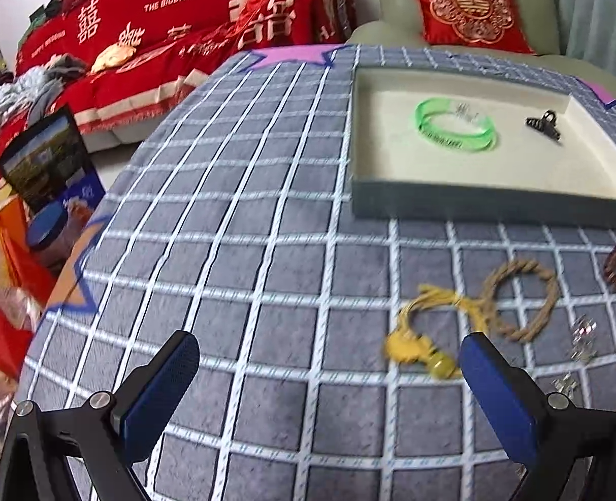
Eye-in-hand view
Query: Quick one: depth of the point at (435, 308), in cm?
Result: Around 13.9 cm.
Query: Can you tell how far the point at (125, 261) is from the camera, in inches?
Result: About 7.2 in.
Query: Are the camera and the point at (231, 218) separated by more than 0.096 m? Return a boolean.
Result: True
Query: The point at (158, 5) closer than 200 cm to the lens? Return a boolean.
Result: True
